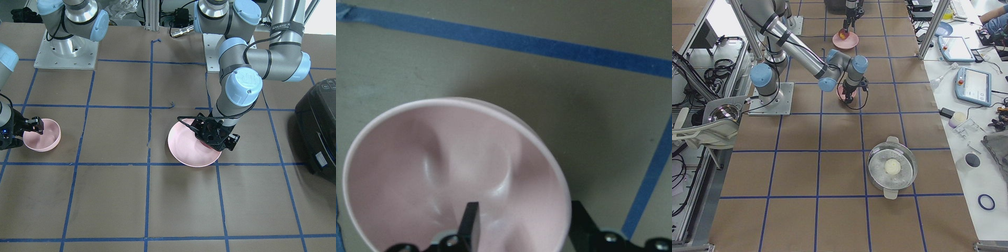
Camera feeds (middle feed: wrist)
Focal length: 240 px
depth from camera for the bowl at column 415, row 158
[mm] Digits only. 169
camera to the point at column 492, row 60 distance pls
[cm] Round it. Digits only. 15
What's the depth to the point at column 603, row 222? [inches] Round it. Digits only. 7
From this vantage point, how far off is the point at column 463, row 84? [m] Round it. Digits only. 0.16
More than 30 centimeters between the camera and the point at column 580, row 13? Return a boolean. False
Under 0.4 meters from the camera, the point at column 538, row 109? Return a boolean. True
